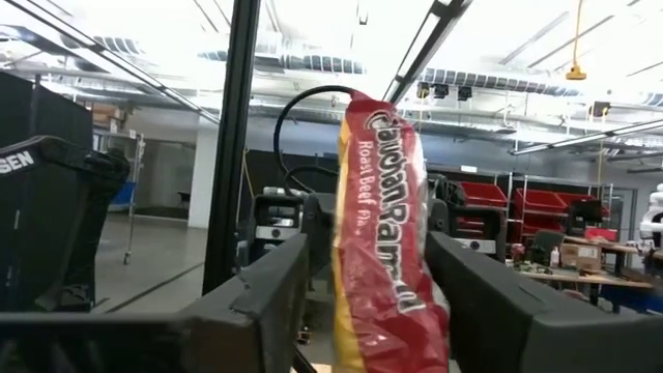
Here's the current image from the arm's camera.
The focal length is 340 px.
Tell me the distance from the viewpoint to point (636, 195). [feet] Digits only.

14.6

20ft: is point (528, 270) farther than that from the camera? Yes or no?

No.

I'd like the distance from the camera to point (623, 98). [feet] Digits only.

13.0

